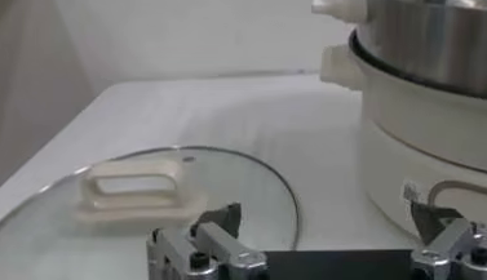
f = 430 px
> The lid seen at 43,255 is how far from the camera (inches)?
16.5 in.
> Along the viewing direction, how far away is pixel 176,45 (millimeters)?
771 mm.
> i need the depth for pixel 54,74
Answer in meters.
0.834 m.
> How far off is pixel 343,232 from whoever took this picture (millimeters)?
397 mm.
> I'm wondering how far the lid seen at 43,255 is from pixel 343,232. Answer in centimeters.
27.5 cm.
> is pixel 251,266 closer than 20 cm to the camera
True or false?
True.
